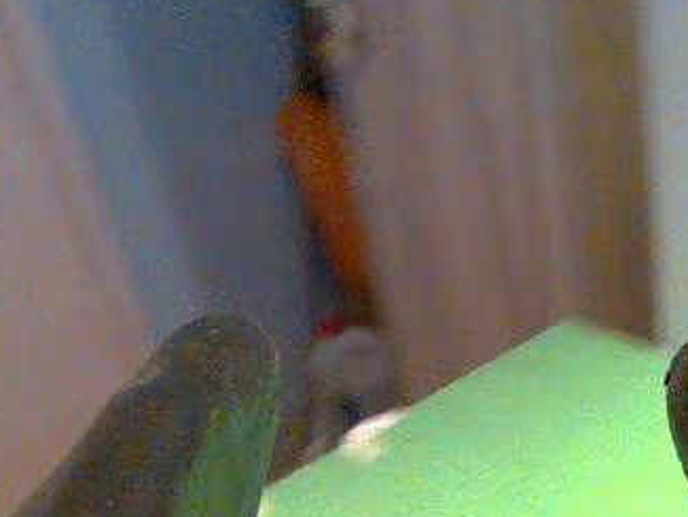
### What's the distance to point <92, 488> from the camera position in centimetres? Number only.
7

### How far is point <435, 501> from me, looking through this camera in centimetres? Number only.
55

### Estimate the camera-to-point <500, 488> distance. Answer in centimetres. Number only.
54

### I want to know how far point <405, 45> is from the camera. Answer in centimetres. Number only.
92

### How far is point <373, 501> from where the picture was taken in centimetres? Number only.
57

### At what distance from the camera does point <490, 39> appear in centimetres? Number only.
84

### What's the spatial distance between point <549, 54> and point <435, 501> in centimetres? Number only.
45

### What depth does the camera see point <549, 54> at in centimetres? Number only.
80

